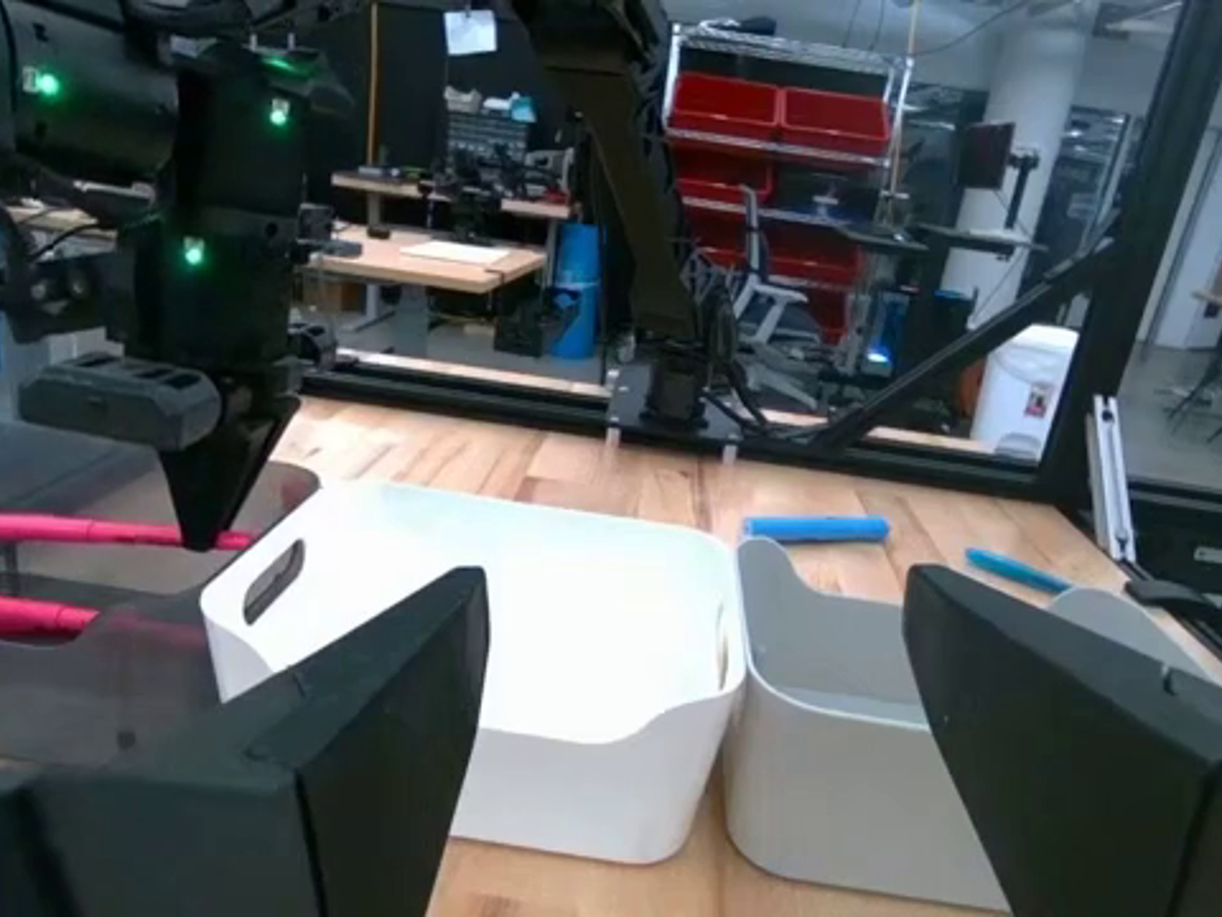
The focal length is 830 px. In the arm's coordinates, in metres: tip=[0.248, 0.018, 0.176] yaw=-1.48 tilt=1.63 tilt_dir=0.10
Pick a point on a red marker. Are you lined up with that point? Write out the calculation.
Red marker: pixel (3, 526)
Where the gripper would land, going straight down: below the picture
Error right in the picture ≈ -0.275 m
Error up in the picture ≈ 0.241 m
Picture right, in the arm's axes = (cos(yaw), sin(yaw)) = (cos(-1.48), sin(-1.48)) = (0.091, -0.996)
Picture up, in the arm's axes = (-sin(yaw), cos(yaw)) = (0.996, 0.091)
Move = error right × picture right + error up × picture up = -0.275 × (0.091, -0.996) + 0.241 × (0.996, 0.091) = (0.215, 0.296) m
Target = tip + move = (0.248, 0.018) + (0.215, 0.296) = (0.463, 0.314) m
Length of the move = √(0.215² + 0.296²) = 0.366 m
Lined up (within 0.02 m)? 0.366 ≥ 0.02, so no
